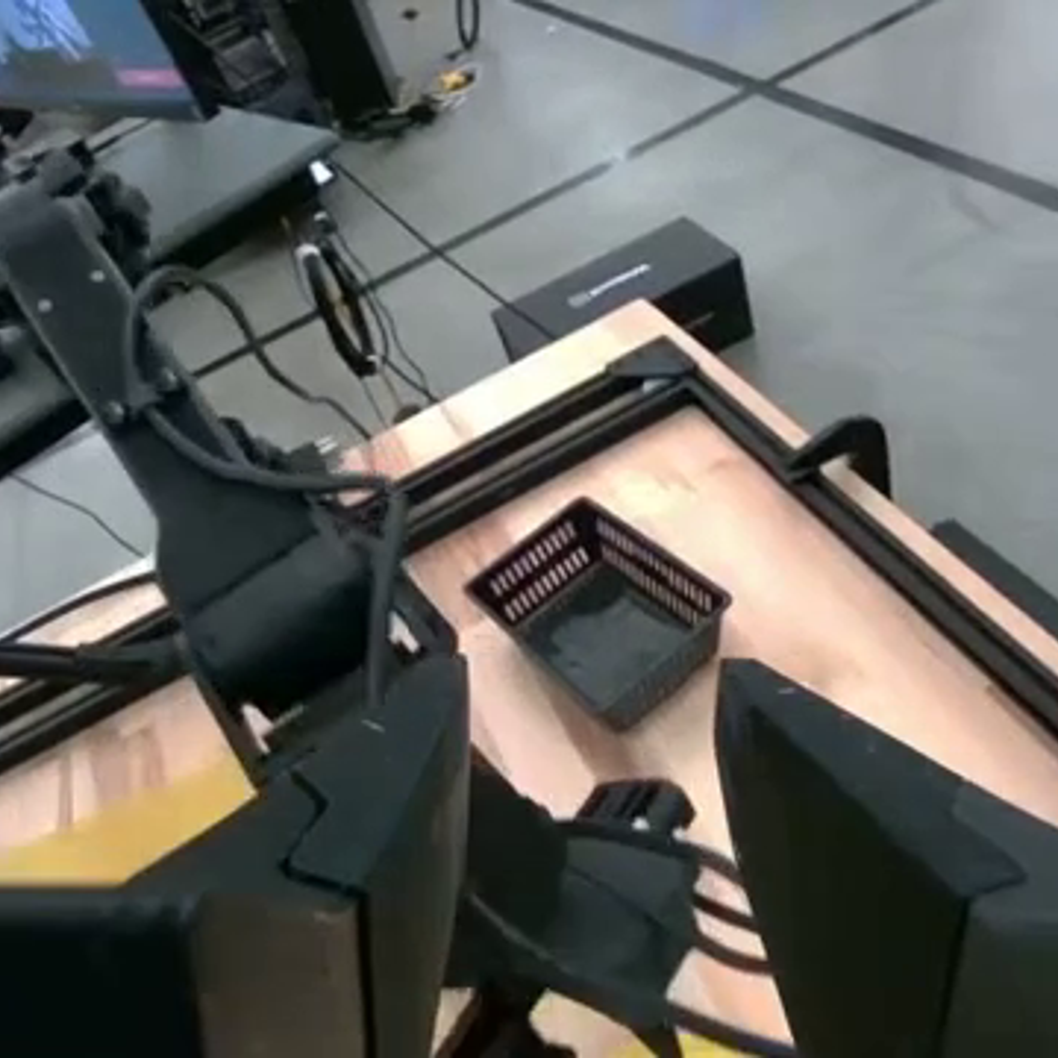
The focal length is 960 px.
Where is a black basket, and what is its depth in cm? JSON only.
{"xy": [609, 612], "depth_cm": 67.6}
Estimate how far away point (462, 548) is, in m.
0.768
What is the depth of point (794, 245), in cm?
247.2
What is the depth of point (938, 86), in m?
2.789
